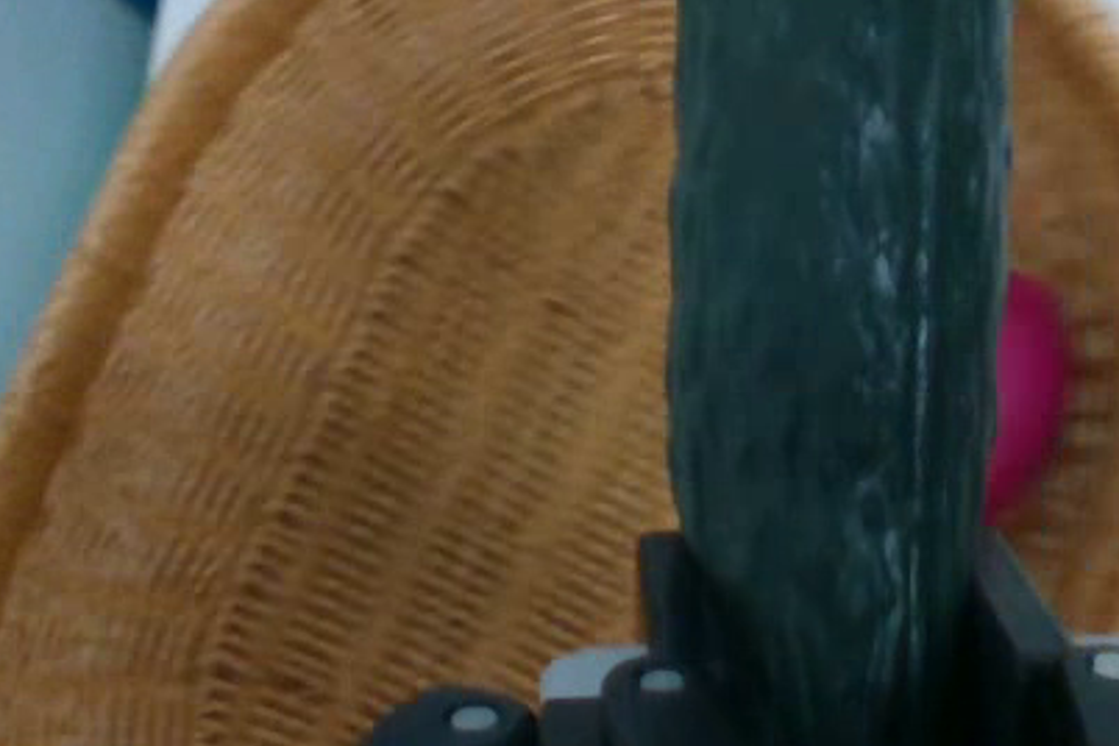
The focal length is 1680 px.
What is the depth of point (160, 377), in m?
0.441
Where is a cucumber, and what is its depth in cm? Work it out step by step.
Pixel: (844, 271)
Opposite edges: (672, 321), (998, 323)
Span in pixels = √((998 - 672)² + (323 - 321)²) = 326 px
Real span ≈ 3.3 cm
Depth = focal length × real span / span in pixels = 1680 × 3.3 / 326 = 17.0 cm
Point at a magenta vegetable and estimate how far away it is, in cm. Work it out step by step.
Pixel: (1025, 396)
Opposite edges: (1024, 502), (1041, 285)
Span in pixels = √((1041 - 1024)² + (502 - 285)²) = 218 px
Real span ≈ 5.2 cm
Depth = focal length × real span / span in pixels = 1680 × 5.2 / 218 = 40.1 cm
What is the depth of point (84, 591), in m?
0.438
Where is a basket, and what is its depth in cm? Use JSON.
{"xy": [276, 494], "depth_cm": 46.1}
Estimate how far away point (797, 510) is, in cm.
16.9
